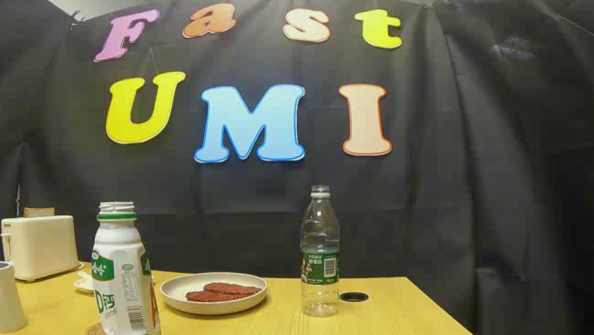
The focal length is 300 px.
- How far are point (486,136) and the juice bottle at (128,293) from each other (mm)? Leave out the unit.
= 1002
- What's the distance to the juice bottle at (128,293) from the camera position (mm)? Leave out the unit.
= 213
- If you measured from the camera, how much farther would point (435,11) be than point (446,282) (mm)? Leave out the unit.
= 333
